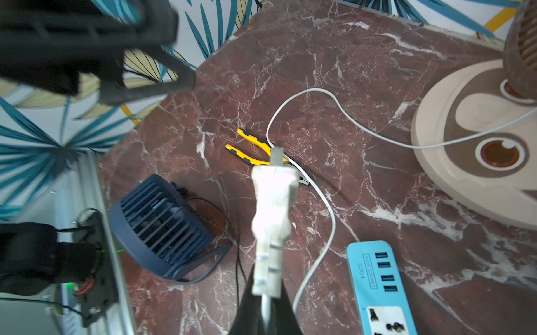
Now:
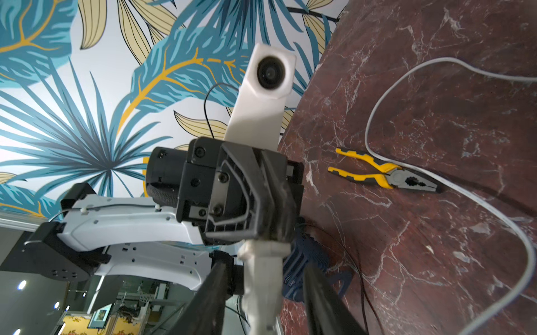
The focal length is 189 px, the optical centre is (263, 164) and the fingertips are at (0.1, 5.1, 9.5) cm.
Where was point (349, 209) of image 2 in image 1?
[238, 188]
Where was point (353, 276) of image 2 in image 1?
[231, 247]
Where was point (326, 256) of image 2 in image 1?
[207, 230]
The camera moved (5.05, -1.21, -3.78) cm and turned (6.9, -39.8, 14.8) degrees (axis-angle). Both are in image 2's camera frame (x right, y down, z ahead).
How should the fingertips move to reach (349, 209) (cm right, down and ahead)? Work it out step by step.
Match in image 1: (238, 188)
Lens distortion: small
Without the rotation = (238, 188) rotated by (-6.9, 39.8, -14.8) degrees = (395, 206)
Disparity in x = 395 - 349 = 46 px
Pixels from centre = 395 - 263 = 132 px
Depth = (focal length * move right - pixels from centre * move ahead) / disparity = (189 * 5.05 - 132 * (-3.78)) / 46 = (954.45 - (-498.96)) / 46 = 1453.41 / 46 = 31.6 cm
Right of the camera ~ 14.4 cm
Down from the camera ~ 7.0 cm
Offset = (right, down, depth) - fingertips = (14.4, 7.0, 31.6) - (0.1, 5.1, 9.5) = (14.3, 1.9, 22.1) cm
Between the fingers? no
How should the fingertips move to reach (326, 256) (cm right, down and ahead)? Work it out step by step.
Match in image 1: (207, 230)
Lens distortion: small
Without the rotation = (207, 230) rotated by (-6.9, 39.8, -14.8) degrees = (370, 259)
Disparity in x = 370 - 326 = 44 px
Pixels from centre = 370 - 263 = 107 px
Depth = (focal length * move right - pixels from centre * move ahead) / disparity = (189 * 5.05 - 107 * (-3.78)) / 44 = (954.45 - (-404.46)) / 44 = 1358.91 / 44 = 30.9 cm
Right of the camera ~ 10.2 cm
Down from the camera ~ 14.0 cm
Offset = (right, down, depth) - fingertips = (10.2, 14.0, 30.9) - (0.1, 5.1, 9.5) = (10.1, 8.9, 21.4) cm
Between the fingers? no
